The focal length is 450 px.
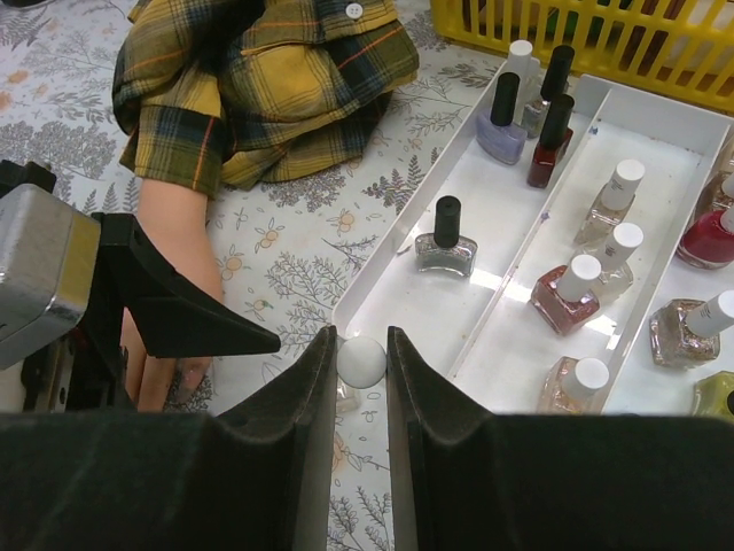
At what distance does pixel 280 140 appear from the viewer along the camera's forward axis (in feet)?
1.110

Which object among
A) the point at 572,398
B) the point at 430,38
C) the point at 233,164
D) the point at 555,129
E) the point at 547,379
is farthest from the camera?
the point at 430,38

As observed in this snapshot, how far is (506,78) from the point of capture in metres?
0.292

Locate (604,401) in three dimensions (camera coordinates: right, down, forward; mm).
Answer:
(128, 65, 241)

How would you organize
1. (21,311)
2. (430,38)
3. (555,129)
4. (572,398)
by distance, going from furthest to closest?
(430,38), (555,129), (572,398), (21,311)

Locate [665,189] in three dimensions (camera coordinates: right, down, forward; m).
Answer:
(0.215, -0.065, 0.322)

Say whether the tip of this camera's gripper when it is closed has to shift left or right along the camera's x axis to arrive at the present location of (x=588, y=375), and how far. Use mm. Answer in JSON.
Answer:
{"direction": "right", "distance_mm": 106}

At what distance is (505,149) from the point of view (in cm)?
33.7

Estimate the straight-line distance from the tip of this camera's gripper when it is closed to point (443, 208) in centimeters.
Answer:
13.2

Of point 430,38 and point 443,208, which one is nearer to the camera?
point 443,208

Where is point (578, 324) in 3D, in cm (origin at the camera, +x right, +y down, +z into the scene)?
(12.7, 2.6, 26.9)

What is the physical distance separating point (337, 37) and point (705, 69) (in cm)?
26.2

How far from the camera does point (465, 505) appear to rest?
4.0cm

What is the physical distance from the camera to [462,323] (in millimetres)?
301

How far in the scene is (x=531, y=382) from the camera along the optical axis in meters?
0.279

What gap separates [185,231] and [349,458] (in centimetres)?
19.3

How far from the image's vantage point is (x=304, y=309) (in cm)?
32.4

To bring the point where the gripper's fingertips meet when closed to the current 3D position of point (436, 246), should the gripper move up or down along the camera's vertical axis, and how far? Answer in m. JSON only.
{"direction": "up", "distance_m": 0.041}

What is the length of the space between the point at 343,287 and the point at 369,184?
92 mm

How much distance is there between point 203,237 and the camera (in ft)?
1.093

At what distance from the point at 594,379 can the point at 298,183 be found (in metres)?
0.263

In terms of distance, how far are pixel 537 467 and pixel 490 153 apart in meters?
0.350

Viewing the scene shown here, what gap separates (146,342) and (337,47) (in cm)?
24.9

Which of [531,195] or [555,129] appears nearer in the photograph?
[555,129]

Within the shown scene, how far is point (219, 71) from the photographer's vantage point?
0.345m

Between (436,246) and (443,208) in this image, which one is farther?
(436,246)

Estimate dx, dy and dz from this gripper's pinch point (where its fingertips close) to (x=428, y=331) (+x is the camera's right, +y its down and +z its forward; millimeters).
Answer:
(42, 15, 153)
